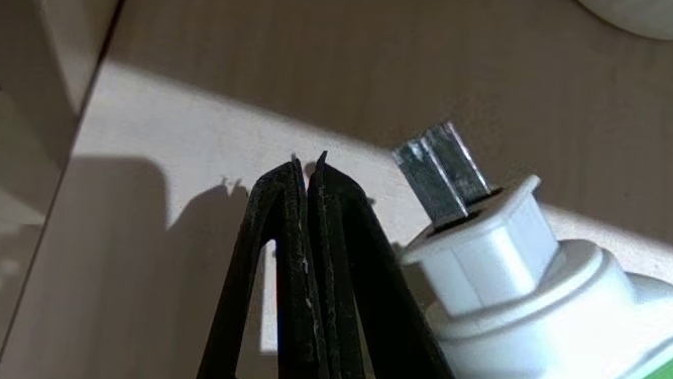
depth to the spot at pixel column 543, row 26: 20.7cm.
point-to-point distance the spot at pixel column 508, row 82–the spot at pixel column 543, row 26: 2.1cm.
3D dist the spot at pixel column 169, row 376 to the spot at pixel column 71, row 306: 3.0cm.
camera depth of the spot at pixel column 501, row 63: 20.1cm.
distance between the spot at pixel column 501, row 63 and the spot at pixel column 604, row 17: 3.4cm.
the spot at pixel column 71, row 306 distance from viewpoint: 15.6cm.
